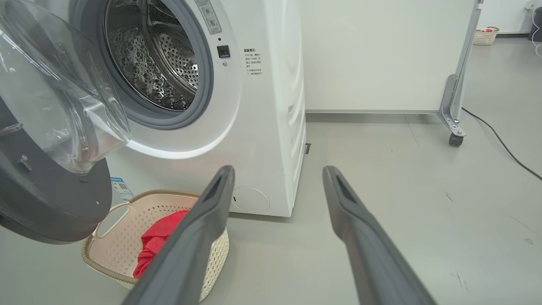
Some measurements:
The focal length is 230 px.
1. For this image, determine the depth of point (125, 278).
0.403 m
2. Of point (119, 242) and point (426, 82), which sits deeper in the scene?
Point (426, 82)
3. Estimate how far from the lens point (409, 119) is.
1.064 m
